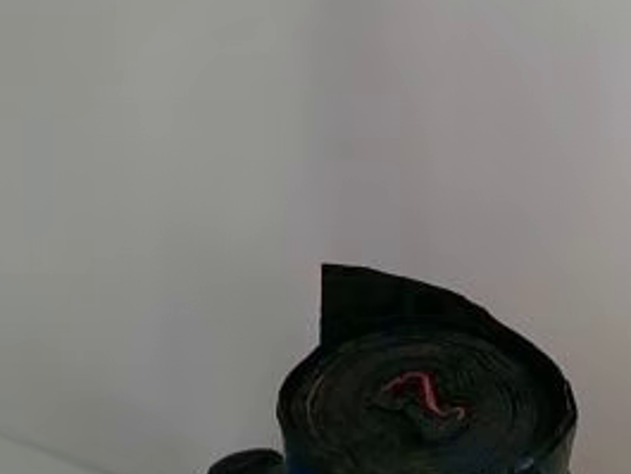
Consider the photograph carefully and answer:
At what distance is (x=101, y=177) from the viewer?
0.571 metres

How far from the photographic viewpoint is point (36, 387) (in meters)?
0.652

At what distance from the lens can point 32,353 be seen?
646mm

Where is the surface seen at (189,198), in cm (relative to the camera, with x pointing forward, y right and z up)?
(54.1, -7.1, 2.2)

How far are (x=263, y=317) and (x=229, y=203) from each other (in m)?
0.067

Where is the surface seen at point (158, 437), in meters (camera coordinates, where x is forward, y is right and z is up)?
(0.605, -0.098, -0.125)

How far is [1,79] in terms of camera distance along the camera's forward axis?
1.939 ft

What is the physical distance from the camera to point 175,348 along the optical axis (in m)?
0.577

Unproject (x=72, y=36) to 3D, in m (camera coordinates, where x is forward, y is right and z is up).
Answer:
(0.553, -0.140, 0.116)

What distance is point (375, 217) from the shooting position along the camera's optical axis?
0.482m

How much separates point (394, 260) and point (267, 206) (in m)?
0.079

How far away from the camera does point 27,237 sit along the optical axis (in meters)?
0.617

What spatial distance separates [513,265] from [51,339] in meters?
0.329

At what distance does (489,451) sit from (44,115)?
0.499 metres

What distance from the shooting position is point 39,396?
65.3 centimetres

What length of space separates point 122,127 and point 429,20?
20.4 centimetres

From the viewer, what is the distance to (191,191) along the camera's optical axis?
53.8 cm

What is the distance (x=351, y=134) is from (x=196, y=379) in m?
0.192
